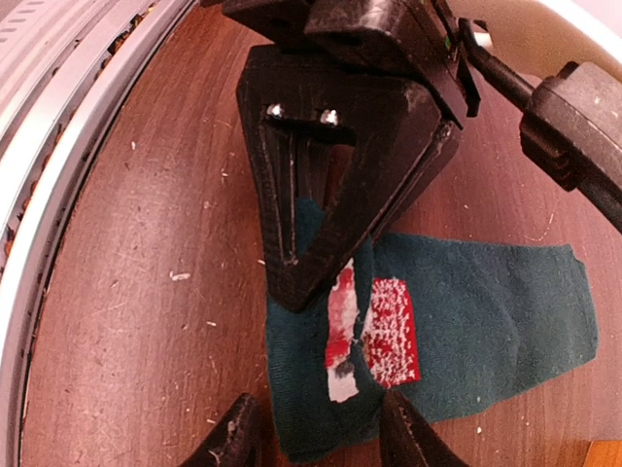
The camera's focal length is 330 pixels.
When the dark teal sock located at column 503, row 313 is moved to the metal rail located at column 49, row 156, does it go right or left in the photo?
left
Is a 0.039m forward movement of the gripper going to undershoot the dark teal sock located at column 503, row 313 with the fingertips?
yes
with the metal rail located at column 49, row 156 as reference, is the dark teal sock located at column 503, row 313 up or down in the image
down
